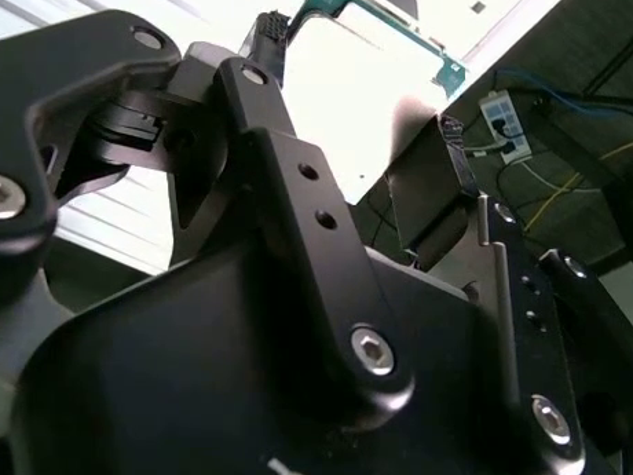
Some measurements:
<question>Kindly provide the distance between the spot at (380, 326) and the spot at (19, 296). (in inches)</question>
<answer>approximately 1.8 inches</answer>
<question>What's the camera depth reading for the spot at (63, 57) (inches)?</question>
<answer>approximately 3.4 inches</answer>
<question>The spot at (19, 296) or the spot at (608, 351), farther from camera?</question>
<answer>the spot at (608, 351)</answer>
